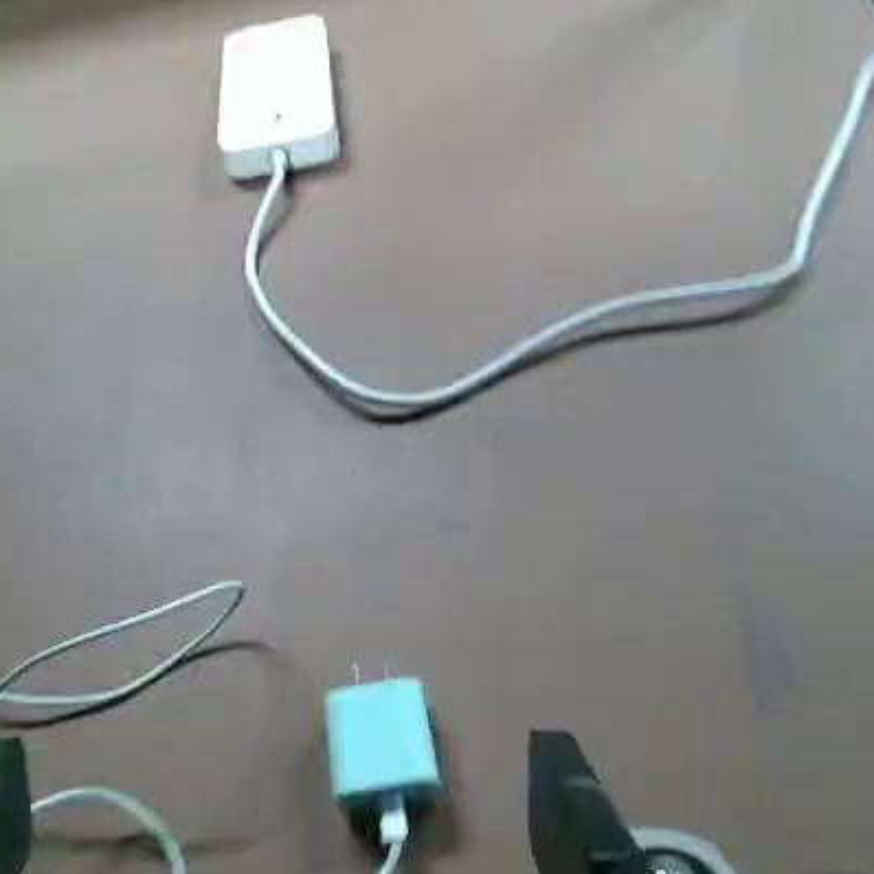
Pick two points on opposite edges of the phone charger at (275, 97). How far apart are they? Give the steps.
Actual span: about 8.8 cm
Edge pixels: (220, 104), (332, 91)
Span in pixels = sqrt((332 - 220)^2 + (104 - 91)^2) = 113 px
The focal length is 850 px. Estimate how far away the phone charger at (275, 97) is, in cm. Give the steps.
Distance from the camera = focal length * actual span / span in pixels = 850 * 8.8 / 113 = 66.2 cm
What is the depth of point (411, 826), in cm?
34.0
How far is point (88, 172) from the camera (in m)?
0.691
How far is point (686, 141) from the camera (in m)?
0.570
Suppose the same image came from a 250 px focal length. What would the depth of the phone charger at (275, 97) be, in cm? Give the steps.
Distance from the camera = focal length * actual span / span in pixels = 250 * 8.8 / 113 = 19.5 cm
